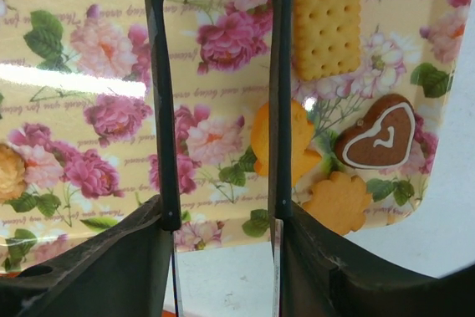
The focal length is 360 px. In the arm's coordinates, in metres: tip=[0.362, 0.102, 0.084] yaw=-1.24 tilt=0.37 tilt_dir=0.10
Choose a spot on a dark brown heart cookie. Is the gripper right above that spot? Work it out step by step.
Dark brown heart cookie: at (372, 147)
Going straight down, the gripper lands at: (212, 131)
Error right in the image ≈ 0.094 m
Error up in the image ≈ -0.011 m
Image right, in the arm's axes = (cos(yaw), sin(yaw)) = (cos(-1.24), sin(-1.24)) = (0.325, -0.946)
Image up, in the arm's axes = (-sin(yaw), cos(yaw)) = (0.946, 0.325)
Move = error right × image right + error up × image up = 0.094 × (0.325, -0.946) + (-0.011) × (0.946, 0.325) = (0.020, -0.092) m
Goal = tip + move = (0.362, 0.102) + (0.020, -0.092) = (0.382, 0.010) m
Distance to move = √(0.020² + (-0.092)²) = 0.094 m
Lined up (within 0.02 m)? 0.094 ≥ 0.02, so no
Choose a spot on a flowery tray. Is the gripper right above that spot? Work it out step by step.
Flowery tray: at (12, 53)
Going straight down, the gripper lands at: (212, 131)
Error right in the image ≈ -0.098 m
Error up in the image ≈ 0.047 m
Image right, in the arm's axes = (cos(yaw), sin(yaw)) = (cos(-1.24), sin(-1.24)) = (0.325, -0.946)
Image up, in the arm's axes = (-sin(yaw), cos(yaw)) = (0.946, 0.325)
Move = error right × image right + error up × image up = -0.098 × (0.325, -0.946) + 0.047 × (0.946, 0.325) = (0.013, 0.108) m
Goal = tip + move = (0.362, 0.102) + (0.013, 0.108) = (0.375, 0.210) m
Distance to move = √(0.013² + 0.108²) = 0.109 m
Lined up (within 0.02 m)? 0.109 ≥ 0.02, so no
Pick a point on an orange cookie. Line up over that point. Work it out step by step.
Orange cookie: at (338, 204)
Going straight down, the gripper lands at: (212, 131)
Error right in the image ≈ 0.078 m
Error up in the image ≈ -0.048 m
Image right, in the arm's axes = (cos(yaw), sin(yaw)) = (cos(-1.24), sin(-1.24)) = (0.325, -0.946)
Image up, in the arm's axes = (-sin(yaw), cos(yaw)) = (0.946, 0.325)
Move = error right × image right + error up × image up = 0.078 × (0.325, -0.946) + (-0.048) × (0.946, 0.325) = (-0.020, -0.089) m
Goal = tip + move = (0.362, 0.102) + (-0.020, -0.089) = (0.342, 0.013) m
Distance to move = √((-0.020)² + (-0.089)²) = 0.091 m
Already lined up (within 0.02 m)? 0.091 ≥ 0.02, so no
